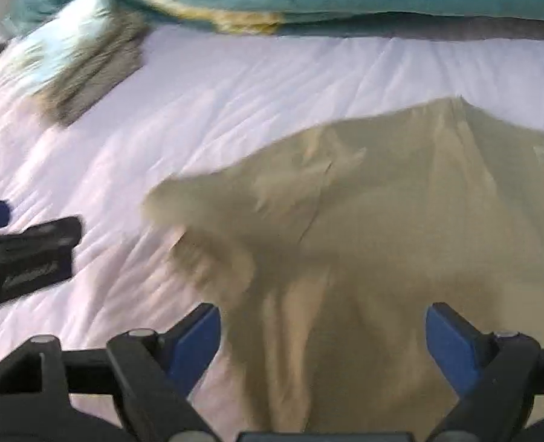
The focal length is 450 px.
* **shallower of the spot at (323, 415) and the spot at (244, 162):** the spot at (323, 415)
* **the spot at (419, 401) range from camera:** 12 inches
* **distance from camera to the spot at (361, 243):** 14 inches
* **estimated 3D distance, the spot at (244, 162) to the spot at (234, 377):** 8 inches
